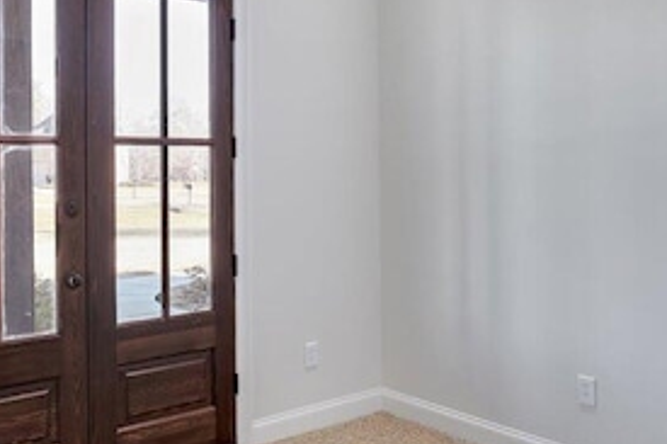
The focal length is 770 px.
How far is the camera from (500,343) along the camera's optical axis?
3575 mm

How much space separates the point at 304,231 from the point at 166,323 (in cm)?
84

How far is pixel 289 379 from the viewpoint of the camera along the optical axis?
12.2 ft

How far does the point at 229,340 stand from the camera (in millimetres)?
3515

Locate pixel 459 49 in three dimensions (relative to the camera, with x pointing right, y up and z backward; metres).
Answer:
(0.58, 0.82, -3.66)

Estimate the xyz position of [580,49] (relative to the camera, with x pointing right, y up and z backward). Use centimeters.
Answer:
(100, 71, -322)

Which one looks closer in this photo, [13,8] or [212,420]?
[13,8]

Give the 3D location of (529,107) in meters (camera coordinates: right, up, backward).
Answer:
(0.84, 0.50, -3.40)

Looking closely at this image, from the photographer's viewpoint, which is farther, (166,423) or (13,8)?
(166,423)

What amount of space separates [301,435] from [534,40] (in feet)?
6.91

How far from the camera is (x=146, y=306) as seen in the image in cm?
324

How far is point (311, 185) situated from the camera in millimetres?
3773

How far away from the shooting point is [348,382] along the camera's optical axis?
3983mm

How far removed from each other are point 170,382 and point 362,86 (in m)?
1.77

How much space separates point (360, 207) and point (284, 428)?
116 centimetres

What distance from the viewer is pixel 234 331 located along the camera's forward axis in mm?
3531

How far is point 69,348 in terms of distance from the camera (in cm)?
297

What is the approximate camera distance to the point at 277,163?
143 inches

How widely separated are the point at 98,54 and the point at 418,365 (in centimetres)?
216

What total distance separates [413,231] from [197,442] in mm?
1461

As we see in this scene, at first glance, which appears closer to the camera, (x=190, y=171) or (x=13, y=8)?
(x=13, y=8)
